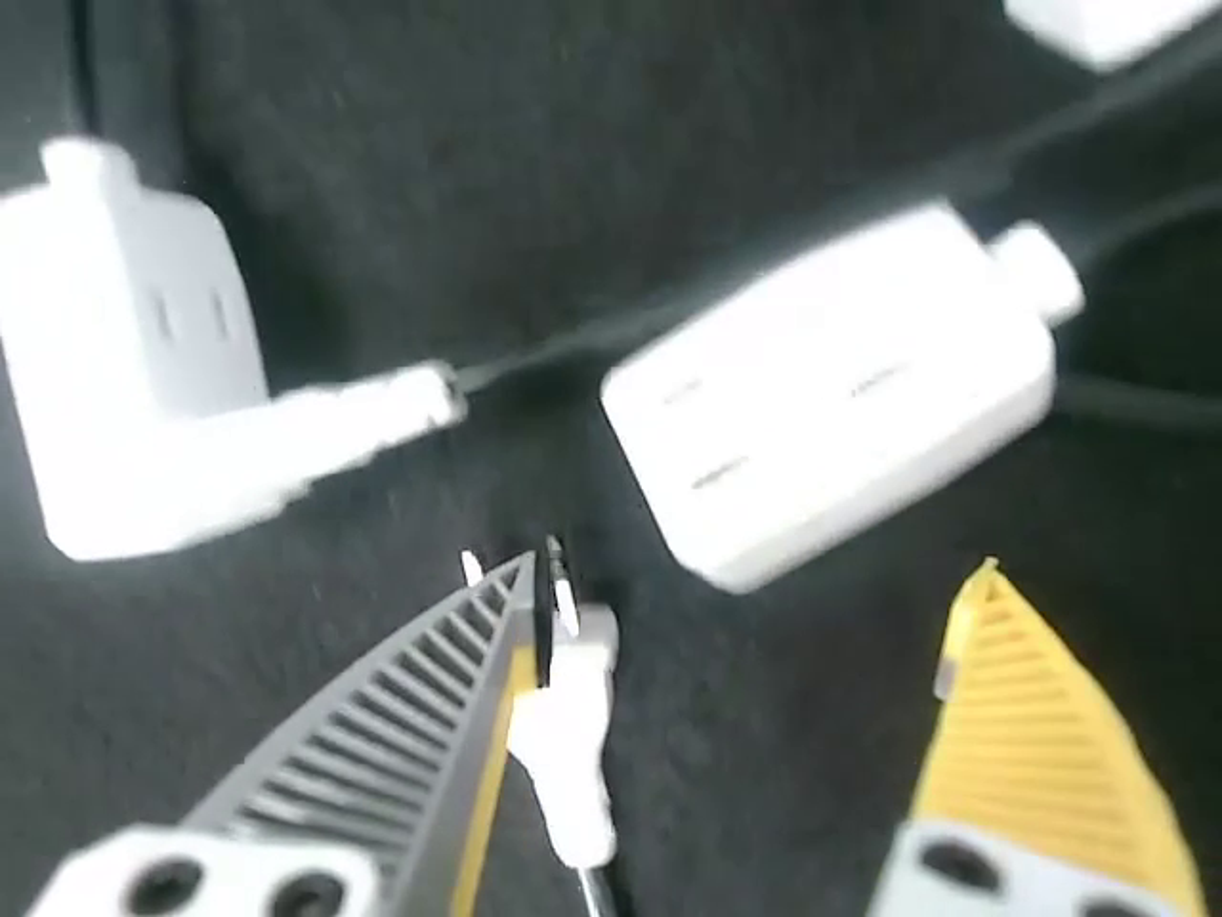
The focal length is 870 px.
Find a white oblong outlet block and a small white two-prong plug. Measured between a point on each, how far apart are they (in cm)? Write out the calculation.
White oblong outlet block: at (841, 411), depth ≈ 10.3 cm
Small white two-prong plug: at (569, 736), depth ≈ 13.2 cm
Offset in the image plane ≈ 5.8 cm
Depth offset = 13.2 − 10.3 = 2.9 cm
Distance = √(offset in the image plane² + depth offset²) = √(5.8² + 2.9²) = 6.5 cm
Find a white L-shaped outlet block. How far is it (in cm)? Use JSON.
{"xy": [134, 363], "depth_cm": 11.3}
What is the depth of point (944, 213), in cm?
10.2
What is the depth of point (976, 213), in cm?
11.8
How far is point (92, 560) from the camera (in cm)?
15.2
